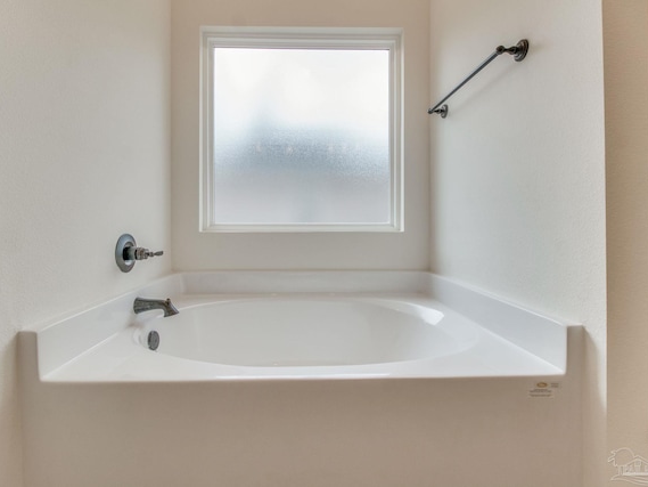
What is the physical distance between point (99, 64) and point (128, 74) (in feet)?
0.61

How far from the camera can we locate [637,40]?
2.42 feet

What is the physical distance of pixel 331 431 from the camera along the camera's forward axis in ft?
2.37

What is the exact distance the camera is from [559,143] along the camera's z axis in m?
0.86

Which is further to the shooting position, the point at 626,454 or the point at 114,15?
the point at 114,15

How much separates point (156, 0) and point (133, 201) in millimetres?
938

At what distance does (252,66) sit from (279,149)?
1.52 feet

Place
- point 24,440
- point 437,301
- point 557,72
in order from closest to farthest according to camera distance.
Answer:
1. point 24,440
2. point 557,72
3. point 437,301

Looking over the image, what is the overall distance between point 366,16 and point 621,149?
4.58 ft

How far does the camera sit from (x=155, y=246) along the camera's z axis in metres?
1.45

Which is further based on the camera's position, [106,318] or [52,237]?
[106,318]

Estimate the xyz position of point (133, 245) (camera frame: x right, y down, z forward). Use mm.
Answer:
(-700, 8, 1198)

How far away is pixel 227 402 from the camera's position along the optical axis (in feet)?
2.32

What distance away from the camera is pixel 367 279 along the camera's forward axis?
5.52ft

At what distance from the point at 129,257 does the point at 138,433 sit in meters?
0.65

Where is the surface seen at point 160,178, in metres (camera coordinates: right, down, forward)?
(-0.75, -0.30, 1.50)

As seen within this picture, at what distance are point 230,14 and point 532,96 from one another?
4.72 ft

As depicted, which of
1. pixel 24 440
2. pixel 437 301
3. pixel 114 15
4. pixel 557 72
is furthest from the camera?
pixel 437 301

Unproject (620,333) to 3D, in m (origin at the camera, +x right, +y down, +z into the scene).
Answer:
(0.62, 0.19, 0.74)

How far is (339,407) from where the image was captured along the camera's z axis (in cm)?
72

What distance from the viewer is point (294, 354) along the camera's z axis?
5.06 ft

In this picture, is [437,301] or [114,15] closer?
[114,15]

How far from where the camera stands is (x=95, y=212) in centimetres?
100
